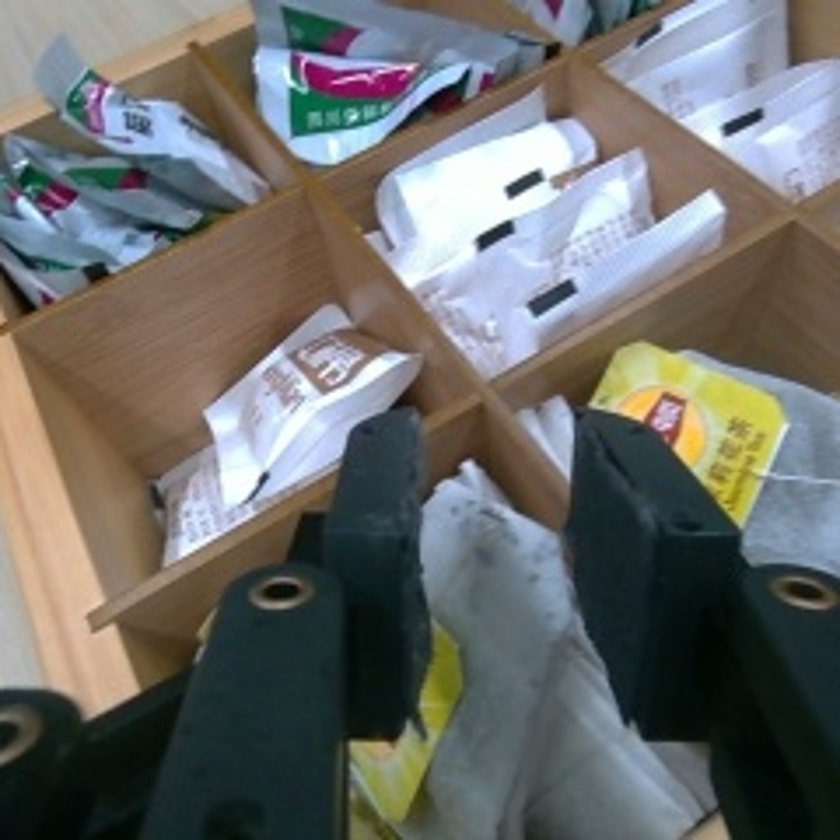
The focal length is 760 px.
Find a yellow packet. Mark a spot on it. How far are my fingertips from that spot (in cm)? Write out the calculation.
Where the fingertips would meet: at (489, 463), depth: about 11.2 cm
Yellow packet: at (715, 418), depth: about 13.3 cm
Ahead = object depth - fingertip depth = 13.3 - 11.2 = 2.1 cm
Right of the fingertips: about 4.1 cm
Down from the fingertips: about -0.7 cm
Distance = sqrt(ahead^2 + right^2 + down^2) = sqrt(2.1^2 + 4.1^2 + (-0.7)^2) = 4.7 cm
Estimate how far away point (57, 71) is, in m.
0.178
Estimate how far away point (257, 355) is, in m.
0.191
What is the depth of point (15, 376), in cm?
14.4
